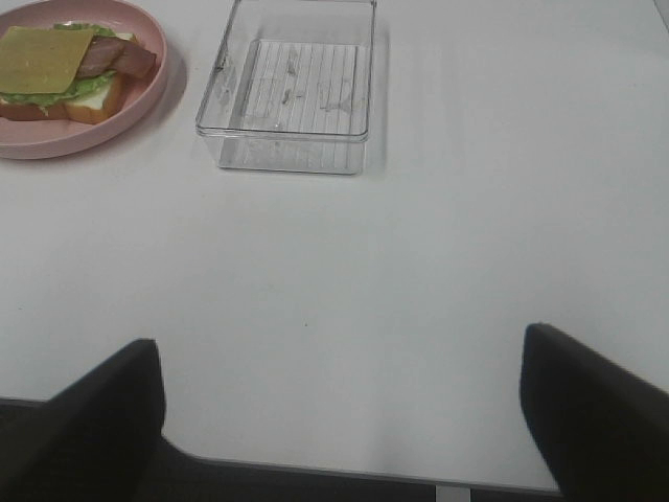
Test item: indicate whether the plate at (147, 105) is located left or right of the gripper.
left
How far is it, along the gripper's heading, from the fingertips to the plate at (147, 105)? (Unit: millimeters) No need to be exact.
362
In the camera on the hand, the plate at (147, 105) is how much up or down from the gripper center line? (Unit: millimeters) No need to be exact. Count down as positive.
-13
